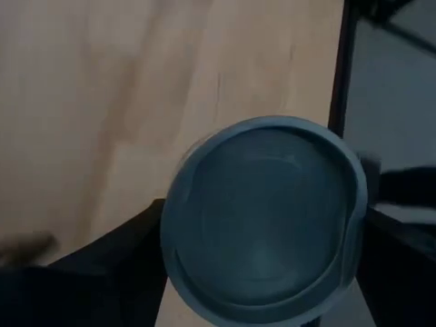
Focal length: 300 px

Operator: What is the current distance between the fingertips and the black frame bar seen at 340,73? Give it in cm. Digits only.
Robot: 27.4
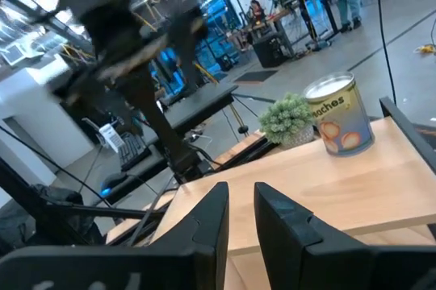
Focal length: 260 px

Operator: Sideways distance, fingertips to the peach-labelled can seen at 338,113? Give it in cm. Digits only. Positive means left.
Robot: -14.4
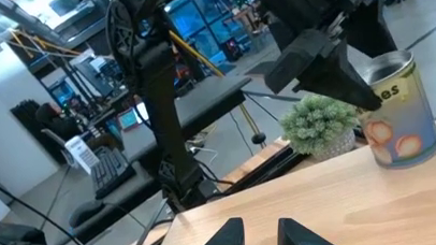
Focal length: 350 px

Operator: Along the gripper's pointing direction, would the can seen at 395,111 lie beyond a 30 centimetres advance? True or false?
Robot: false
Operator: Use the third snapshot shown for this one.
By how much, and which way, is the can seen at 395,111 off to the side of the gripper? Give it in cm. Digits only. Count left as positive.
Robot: -14.1
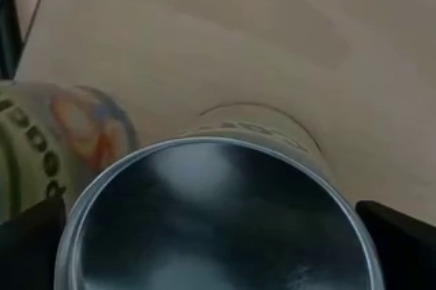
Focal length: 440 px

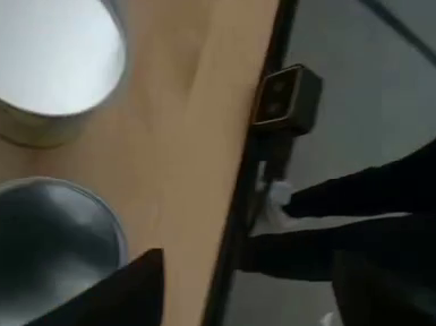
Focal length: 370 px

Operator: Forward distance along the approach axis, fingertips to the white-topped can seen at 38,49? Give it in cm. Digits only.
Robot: 5.7
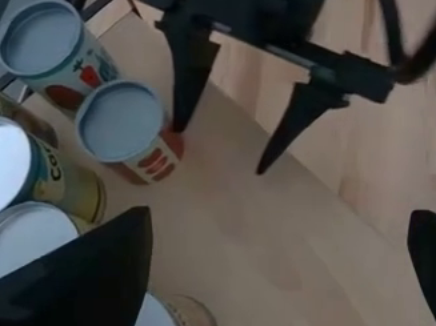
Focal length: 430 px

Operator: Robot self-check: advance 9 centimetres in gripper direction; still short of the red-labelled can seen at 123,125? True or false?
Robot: true
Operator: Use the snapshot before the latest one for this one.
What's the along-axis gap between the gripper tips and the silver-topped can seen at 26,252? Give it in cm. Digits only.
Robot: 2.6
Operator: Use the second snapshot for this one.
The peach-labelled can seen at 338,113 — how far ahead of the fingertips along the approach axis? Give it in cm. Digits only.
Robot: 23.6
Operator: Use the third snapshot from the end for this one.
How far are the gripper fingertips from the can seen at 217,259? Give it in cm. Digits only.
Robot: 1.7
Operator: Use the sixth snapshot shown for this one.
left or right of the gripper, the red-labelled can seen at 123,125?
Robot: left
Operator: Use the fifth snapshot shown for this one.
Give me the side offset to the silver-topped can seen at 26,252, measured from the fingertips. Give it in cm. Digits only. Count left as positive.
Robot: 8.4
